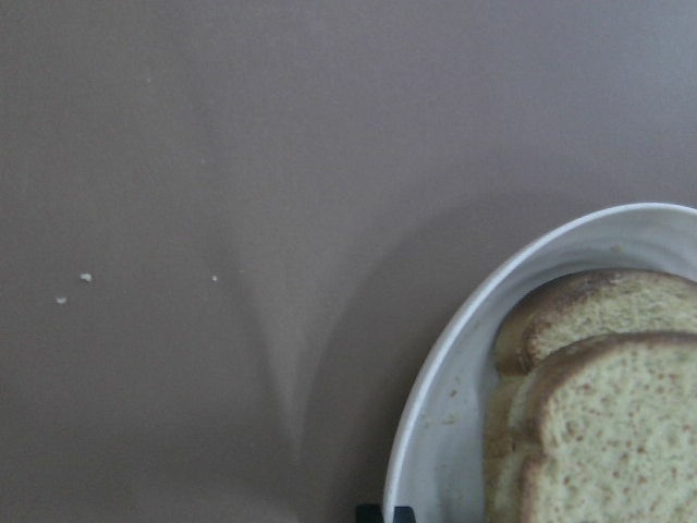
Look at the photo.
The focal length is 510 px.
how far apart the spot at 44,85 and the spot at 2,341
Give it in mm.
Approximately 73mm
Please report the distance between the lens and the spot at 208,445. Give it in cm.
Approximately 15.3cm
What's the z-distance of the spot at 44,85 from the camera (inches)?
Approximately 5.7in
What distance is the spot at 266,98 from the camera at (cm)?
Approximately 16.8cm
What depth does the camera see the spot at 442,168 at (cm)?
Approximately 19.1cm
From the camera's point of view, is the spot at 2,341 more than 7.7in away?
No
